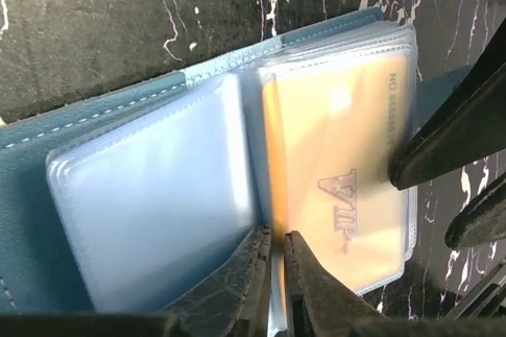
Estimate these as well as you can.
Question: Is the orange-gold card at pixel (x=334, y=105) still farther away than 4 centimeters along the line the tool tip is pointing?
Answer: nope

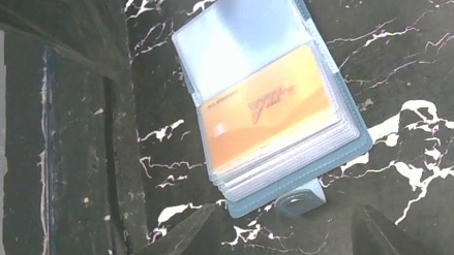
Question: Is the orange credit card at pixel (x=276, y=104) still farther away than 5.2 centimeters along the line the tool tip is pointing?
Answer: yep

